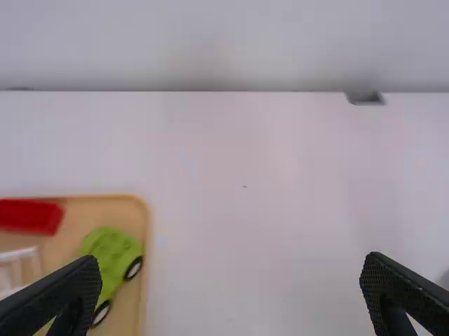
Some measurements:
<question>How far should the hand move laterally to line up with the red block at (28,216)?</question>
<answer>Left: 22.0cm</answer>
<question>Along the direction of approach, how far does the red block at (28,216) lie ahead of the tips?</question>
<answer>About 17.3cm</answer>
